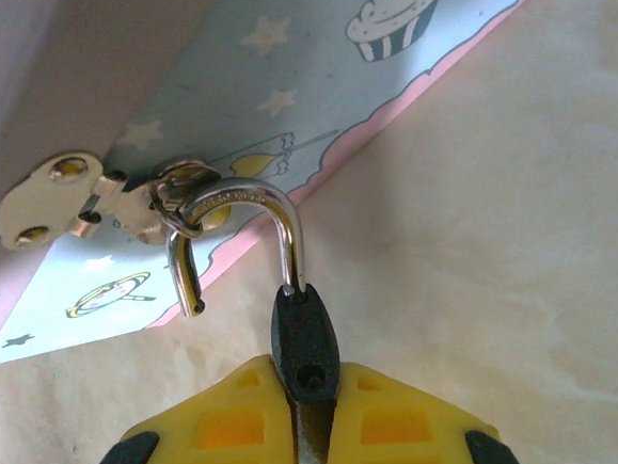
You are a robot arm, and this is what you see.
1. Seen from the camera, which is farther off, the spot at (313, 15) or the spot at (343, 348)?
spot at (343, 348)
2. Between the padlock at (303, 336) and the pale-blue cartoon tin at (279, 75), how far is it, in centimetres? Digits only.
4.7
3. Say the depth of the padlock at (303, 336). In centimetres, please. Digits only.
8.0
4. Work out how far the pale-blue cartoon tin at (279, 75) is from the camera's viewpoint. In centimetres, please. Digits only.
6.5
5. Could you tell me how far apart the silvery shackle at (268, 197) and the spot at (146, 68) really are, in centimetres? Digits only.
3.3
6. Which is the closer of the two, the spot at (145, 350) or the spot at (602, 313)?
spot at (602, 313)
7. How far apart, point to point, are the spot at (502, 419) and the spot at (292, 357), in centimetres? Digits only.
4.5
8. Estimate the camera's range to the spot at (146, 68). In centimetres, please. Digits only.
5.0
